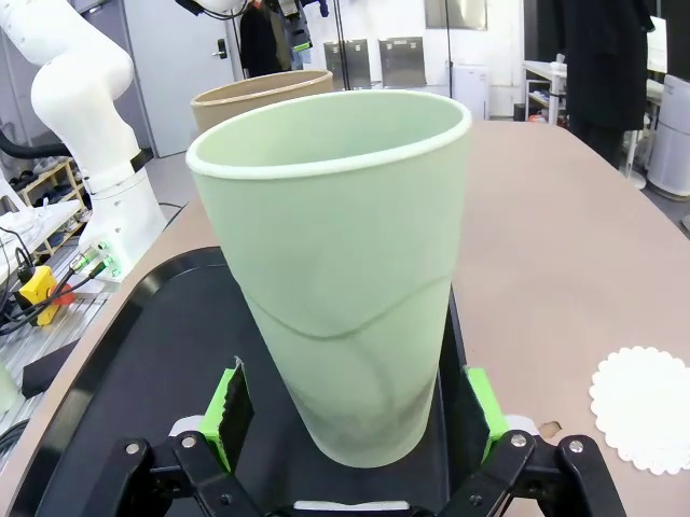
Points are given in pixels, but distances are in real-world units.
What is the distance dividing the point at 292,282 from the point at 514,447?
7.2 centimetres

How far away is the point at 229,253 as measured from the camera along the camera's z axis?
10.7cm

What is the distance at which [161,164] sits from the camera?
144.52 inches

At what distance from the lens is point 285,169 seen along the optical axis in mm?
79

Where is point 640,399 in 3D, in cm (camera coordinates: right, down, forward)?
(17.6, 7.9, 18.2)

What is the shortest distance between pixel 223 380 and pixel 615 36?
6.323 ft

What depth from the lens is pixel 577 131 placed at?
5.659 feet

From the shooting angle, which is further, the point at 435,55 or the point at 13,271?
the point at 435,55

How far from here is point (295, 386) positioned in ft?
0.47

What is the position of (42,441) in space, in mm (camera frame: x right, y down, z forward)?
(-201, 112, 179)

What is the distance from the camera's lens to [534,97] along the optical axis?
8.362ft

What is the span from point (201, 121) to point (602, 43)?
184.8cm

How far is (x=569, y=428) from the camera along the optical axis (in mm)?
180

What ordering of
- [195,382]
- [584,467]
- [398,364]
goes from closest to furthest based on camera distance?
[584,467]
[398,364]
[195,382]

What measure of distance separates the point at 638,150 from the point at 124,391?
11.706ft

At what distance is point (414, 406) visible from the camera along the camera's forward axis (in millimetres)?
155

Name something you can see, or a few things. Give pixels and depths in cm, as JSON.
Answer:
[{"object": "green cup", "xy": [340, 280], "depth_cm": 9.7}, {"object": "white coaster", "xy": [647, 409], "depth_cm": 17.5}]

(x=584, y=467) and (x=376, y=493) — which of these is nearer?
(x=584, y=467)
